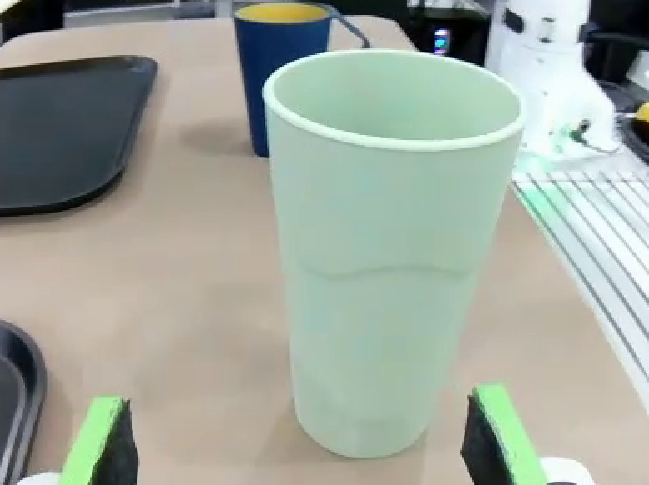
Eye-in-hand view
Prompt: What's the minimum gripper opening that fits around the tumbler? [cm]
Response: 7.2

